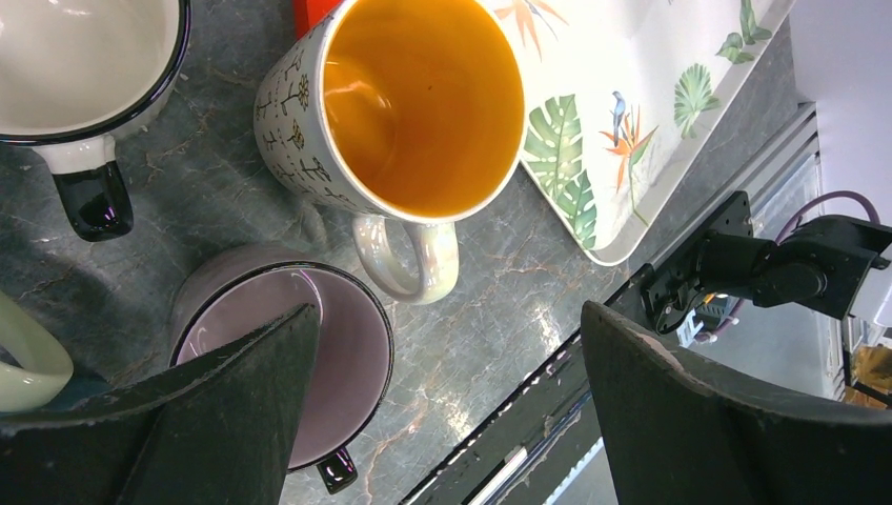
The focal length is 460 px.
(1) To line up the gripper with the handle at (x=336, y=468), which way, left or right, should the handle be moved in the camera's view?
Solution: right
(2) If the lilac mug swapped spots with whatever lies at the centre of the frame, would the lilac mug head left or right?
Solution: right
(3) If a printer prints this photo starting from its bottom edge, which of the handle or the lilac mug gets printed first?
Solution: the handle
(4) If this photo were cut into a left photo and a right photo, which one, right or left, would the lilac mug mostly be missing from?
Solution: right
